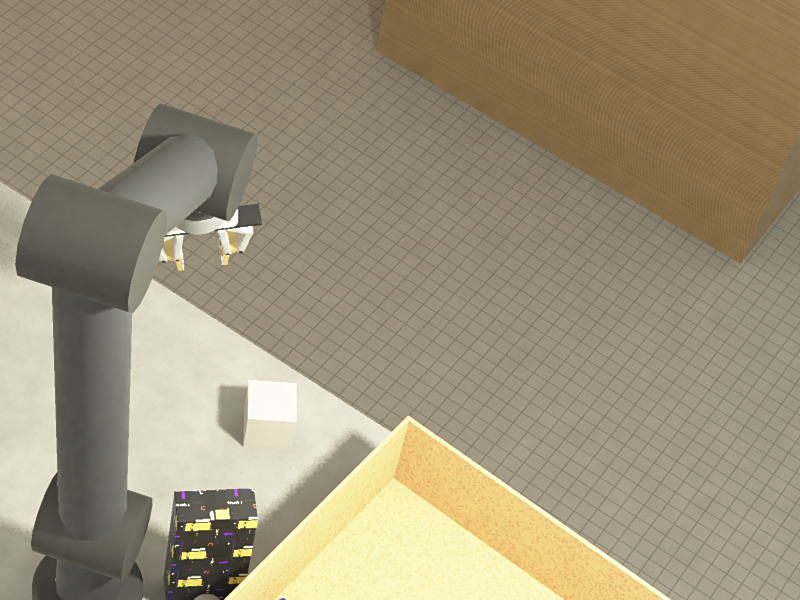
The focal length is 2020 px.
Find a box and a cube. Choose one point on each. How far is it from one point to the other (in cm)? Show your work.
Box: pixel (209, 542), depth ~ 216.7 cm
Cube: pixel (269, 415), depth ~ 237.9 cm
Difference in the image plane ~ 13.4 cm
Depth difference = 237.9 - 216.7 = 21.2 cm
Straight-line distance = sqrt(difference in the image plane**2 + depth difference**2) = sqrt(13.4**2 + 21.2**2) = 25.1 cm
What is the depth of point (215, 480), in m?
2.378
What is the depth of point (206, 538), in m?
2.160
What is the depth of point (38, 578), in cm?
221.7
